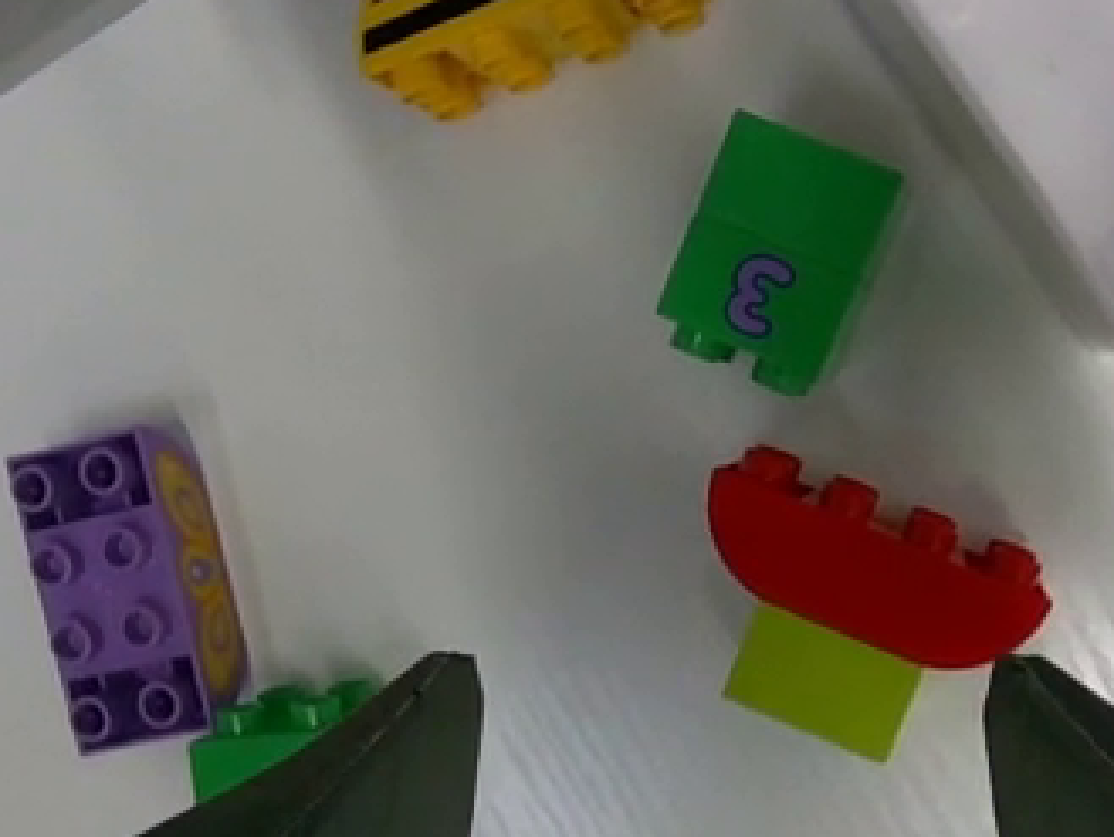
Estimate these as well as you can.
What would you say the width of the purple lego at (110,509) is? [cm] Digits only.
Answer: 3.5
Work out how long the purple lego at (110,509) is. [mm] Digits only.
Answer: 60
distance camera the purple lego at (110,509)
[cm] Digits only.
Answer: 26.7
